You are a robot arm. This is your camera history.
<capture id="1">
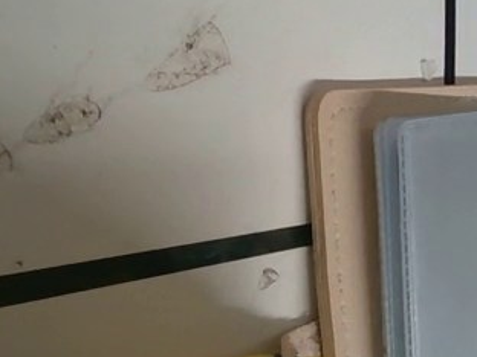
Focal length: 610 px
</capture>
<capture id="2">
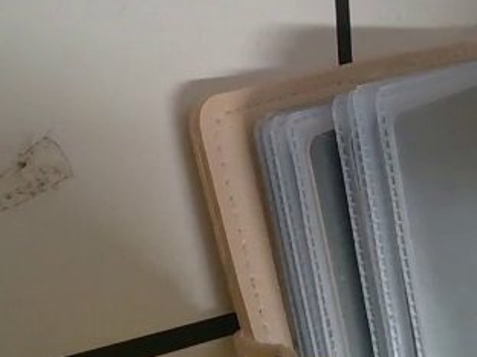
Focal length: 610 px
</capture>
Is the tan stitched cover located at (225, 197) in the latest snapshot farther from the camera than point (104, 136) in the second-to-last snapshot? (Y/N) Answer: Y
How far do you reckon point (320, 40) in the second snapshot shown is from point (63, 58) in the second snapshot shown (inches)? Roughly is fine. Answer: approximately 2 in
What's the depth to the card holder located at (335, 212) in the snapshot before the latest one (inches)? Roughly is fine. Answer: approximately 4 in
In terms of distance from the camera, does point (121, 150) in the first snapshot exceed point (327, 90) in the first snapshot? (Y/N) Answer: N
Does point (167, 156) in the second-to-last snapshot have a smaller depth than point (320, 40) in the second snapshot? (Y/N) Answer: Y
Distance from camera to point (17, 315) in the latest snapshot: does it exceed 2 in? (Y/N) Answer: Y
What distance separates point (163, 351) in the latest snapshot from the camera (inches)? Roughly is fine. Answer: approximately 4 in
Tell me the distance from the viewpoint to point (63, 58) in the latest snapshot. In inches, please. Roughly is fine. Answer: approximately 4 in
